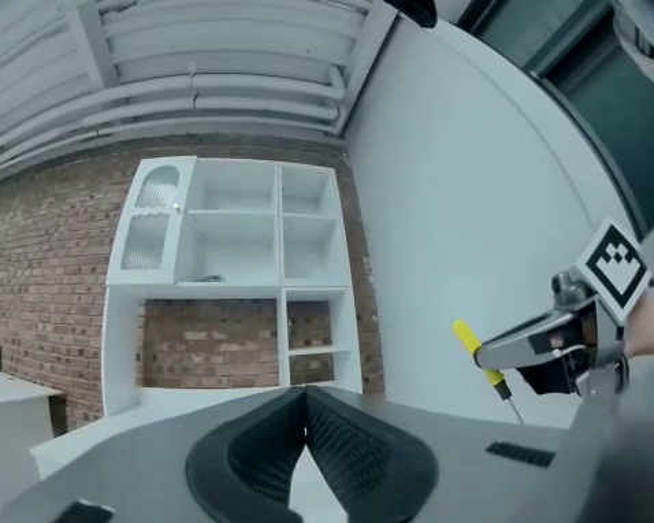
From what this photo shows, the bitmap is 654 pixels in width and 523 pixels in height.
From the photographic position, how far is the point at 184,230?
755mm

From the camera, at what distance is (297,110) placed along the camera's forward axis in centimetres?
130.6

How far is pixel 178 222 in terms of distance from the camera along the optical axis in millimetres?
725

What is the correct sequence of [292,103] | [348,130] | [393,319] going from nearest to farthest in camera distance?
1. [393,319]
2. [292,103]
3. [348,130]

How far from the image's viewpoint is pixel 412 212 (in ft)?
3.324

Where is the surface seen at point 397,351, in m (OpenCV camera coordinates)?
(0.390, 0.474, 1.028)

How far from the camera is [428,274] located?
89.7 centimetres

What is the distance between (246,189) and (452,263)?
1.114 m

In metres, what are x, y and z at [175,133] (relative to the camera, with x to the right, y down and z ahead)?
(-1.142, -1.055, 1.274)

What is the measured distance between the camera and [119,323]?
58.8 cm

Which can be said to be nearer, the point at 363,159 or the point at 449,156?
the point at 449,156

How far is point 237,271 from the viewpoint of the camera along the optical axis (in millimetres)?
981

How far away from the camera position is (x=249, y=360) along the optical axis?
89.8 cm

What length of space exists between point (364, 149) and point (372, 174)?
257mm

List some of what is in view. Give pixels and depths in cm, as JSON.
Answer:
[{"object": "screwdriver", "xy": [471, 344], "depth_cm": 19.5}]

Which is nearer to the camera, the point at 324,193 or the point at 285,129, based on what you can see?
the point at 324,193

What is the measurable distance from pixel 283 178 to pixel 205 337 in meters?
0.935

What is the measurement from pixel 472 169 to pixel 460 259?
34.6 centimetres
